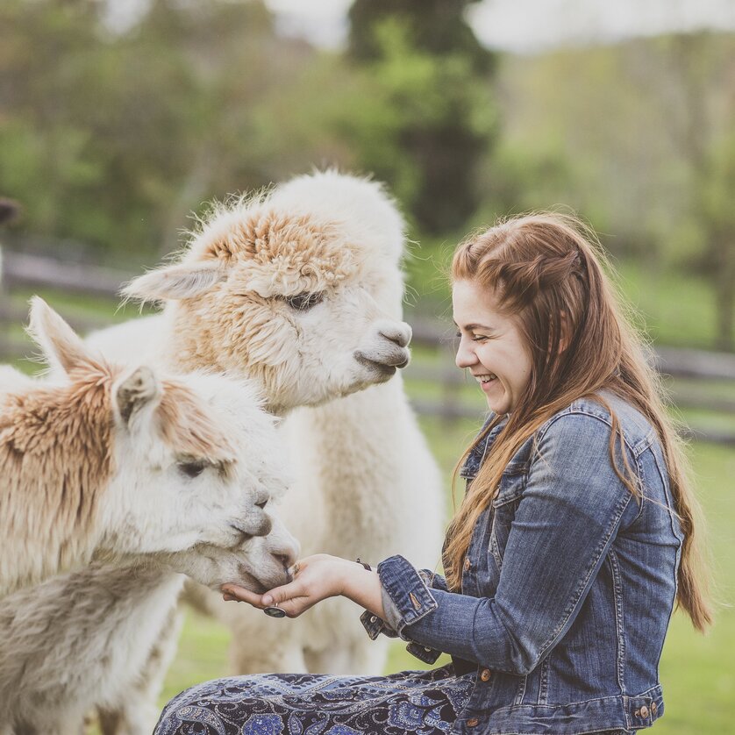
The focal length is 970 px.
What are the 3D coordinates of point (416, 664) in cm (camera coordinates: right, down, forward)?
(28, 168, 548)

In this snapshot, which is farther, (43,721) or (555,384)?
(43,721)

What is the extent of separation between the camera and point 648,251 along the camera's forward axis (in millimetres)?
25984

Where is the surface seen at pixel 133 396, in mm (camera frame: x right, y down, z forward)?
(-472, 59, 1961)

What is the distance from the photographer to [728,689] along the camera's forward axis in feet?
17.5

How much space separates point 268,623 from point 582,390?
1687mm

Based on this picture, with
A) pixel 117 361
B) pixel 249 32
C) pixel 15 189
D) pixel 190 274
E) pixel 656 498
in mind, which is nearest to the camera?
pixel 656 498

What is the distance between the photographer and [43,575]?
2.08m

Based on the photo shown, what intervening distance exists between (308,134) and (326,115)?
3.23ft

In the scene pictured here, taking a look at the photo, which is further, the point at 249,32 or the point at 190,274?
the point at 249,32

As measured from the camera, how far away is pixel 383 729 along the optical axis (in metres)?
2.03

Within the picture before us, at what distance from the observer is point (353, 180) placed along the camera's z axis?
3350 millimetres

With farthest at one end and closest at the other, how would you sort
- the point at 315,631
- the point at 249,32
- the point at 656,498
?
the point at 249,32
the point at 315,631
the point at 656,498

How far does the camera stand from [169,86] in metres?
21.8

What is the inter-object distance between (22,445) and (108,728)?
1.62 m

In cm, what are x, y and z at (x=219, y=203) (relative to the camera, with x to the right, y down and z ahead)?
(-48, -54, 318)

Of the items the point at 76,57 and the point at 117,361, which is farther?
the point at 76,57

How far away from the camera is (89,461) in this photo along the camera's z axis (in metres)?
2.05

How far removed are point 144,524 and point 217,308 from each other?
2.98 feet

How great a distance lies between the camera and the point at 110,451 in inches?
80.4

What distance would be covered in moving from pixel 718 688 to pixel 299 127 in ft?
64.5

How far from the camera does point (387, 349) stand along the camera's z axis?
2.80 m

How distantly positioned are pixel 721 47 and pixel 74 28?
16.1 m
